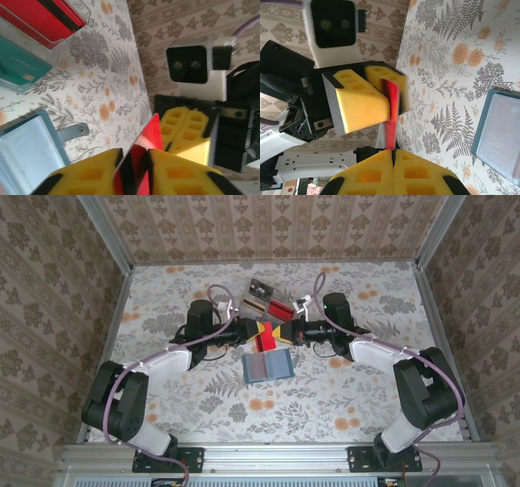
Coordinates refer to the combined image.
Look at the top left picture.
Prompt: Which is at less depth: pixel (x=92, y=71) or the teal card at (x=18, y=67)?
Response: the teal card at (x=18, y=67)

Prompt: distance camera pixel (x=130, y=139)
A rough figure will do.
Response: 0.47 m

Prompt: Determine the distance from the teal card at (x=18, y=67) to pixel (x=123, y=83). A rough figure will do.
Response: 0.33 m

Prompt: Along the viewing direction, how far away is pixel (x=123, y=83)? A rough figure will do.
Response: 0.49 m

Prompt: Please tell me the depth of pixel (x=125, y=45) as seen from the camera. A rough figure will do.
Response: 0.55 m

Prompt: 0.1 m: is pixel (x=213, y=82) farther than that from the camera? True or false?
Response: true

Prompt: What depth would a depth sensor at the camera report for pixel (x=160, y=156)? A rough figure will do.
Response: 0.08 m

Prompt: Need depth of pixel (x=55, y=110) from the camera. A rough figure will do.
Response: 0.25 m

